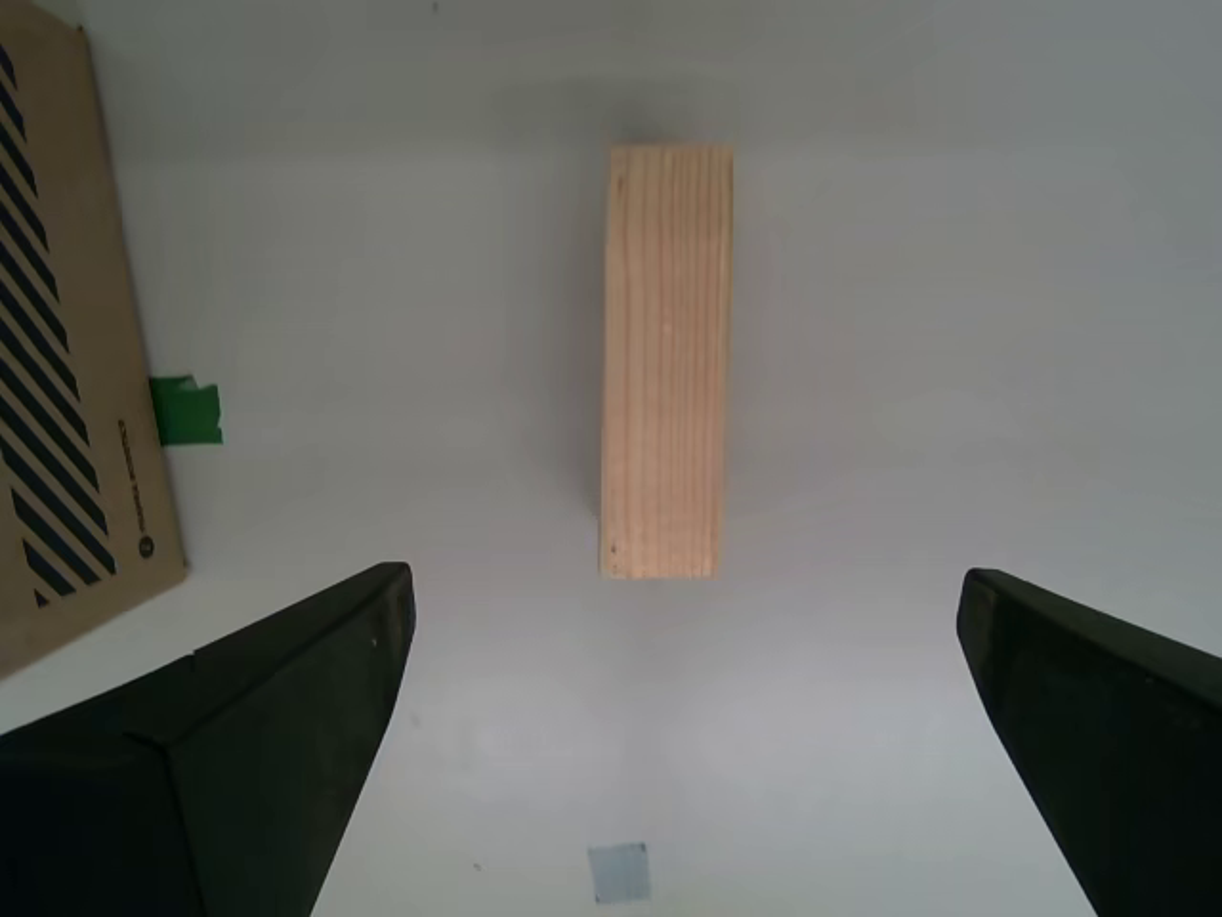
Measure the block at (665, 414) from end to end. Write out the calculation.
Real span ≈ 12.3 cm
Edge pixels: (662, 577), (671, 145)
Span in pixels = √((671 - 662)² + (577 - 145)²) = 432 px
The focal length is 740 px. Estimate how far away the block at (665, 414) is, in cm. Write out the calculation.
Depth = focal length × real span / span in pixels = 740 × 12.3 / 432 = 21.1 cm
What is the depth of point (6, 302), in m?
0.208
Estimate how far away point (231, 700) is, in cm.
6.5
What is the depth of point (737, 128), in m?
0.260
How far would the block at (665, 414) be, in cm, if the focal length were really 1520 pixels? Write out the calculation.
Depth = focal length × real span / span in pixels = 1520 × 12.3 / 432 = 43.3 cm
